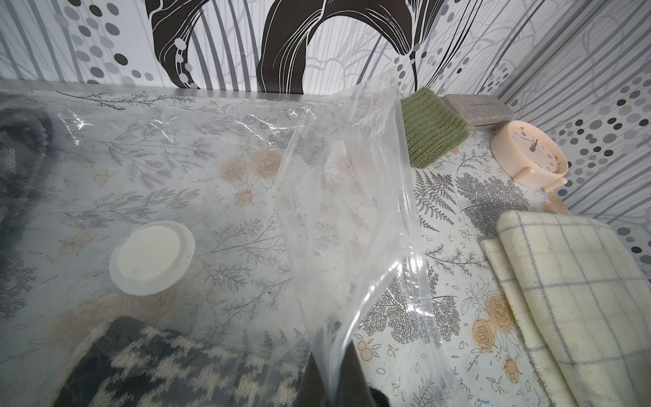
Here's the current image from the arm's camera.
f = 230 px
(1) what depth is the round white valve at (152, 262) at
Round it. Reply in plain English.
Solution: 20 cm.
(2) what depth is the surface at (197, 163) at
Round it. Reply in plain English.
Solution: 26 cm.
(3) what depth is the surface at (542, 233) at
Round it. Reply in plain English.
Solution: 28 cm.
(4) what depth is the surface at (271, 320) at
Round it. Reply in plain English.
Solution: 21 cm.
(5) what depth is the surface at (488, 62) at
Round it. Reply in plain English.
Solution: 46 cm.
(6) what depth is the surface at (445, 367) at
Round it. Reply in plain English.
Solution: 23 cm.
(7) Checking: how far is the surface at (97, 105) from my camera right now? Round it. Reply in plain English.
Solution: It's roughly 26 cm from the lens.
